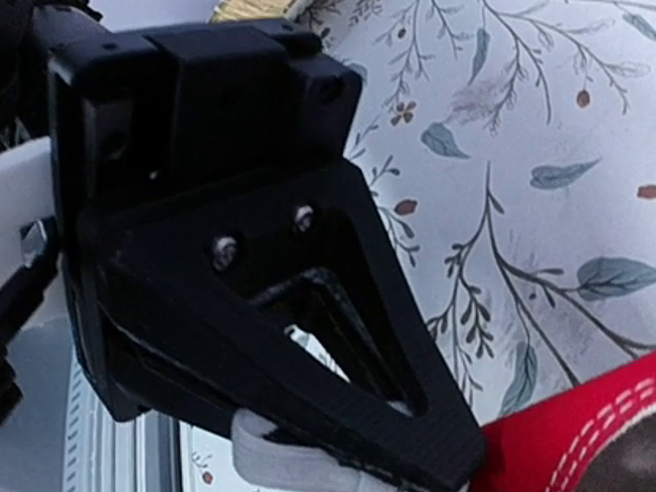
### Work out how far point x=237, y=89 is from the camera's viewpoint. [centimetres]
10.6 cm, roughly.

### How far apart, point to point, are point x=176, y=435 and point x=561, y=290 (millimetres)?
They're about 213 mm apart.

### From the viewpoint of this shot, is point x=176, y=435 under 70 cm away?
yes

